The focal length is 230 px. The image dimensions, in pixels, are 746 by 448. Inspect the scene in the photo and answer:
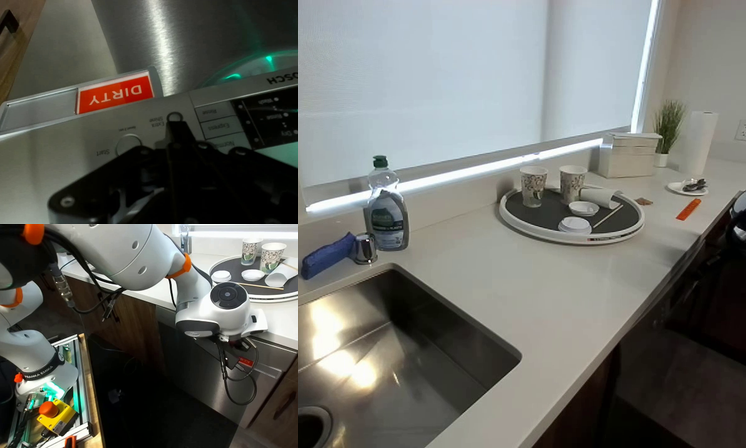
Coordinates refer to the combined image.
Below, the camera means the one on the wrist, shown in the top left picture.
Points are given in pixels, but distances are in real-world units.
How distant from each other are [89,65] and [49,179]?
15.4cm

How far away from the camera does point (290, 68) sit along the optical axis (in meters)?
0.206

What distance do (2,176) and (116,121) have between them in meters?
0.106

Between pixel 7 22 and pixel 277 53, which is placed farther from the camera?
pixel 7 22

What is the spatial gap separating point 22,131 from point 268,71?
0.804 ft

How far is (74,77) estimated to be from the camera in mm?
271

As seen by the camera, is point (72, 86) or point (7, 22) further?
point (7, 22)

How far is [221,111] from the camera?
188 mm

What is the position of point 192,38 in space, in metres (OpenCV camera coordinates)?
(0.054, -0.091, 0.289)

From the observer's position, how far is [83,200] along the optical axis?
8.4 cm

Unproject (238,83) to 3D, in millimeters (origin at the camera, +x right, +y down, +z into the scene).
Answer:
(77, -25, 203)

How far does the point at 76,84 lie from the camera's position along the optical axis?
0.813ft

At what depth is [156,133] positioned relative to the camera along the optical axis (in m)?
0.184

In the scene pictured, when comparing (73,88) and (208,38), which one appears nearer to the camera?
(73,88)

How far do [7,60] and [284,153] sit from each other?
40.2cm

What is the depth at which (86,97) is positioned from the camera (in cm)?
23.3

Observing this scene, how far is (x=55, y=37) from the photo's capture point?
1.141ft
